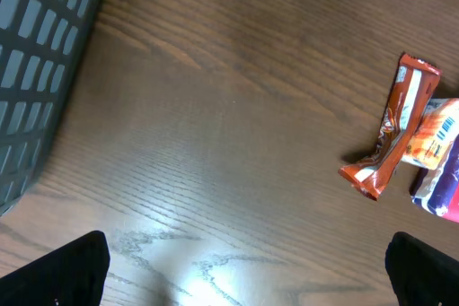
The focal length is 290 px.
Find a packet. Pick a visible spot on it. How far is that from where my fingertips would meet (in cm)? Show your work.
Where the fingertips would meet: pixel (243, 248), depth ≈ 9.5 cm
Packet: pixel (366, 174), depth ≈ 31.6 cm
Forward = object depth − fingertip depth = 31.6 − 9.5 = 22.1 cm
Right of the fingertips ≈ 13.1 cm
Down from the fingertips ≈ -0.2 cm
Straight-line distance = √(forward² + right² + down²) = √(22.1² + 13.1² + (-0.2)²) = 25.7 cm
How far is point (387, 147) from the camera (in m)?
0.328
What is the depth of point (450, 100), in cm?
30.1
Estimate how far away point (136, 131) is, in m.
0.329
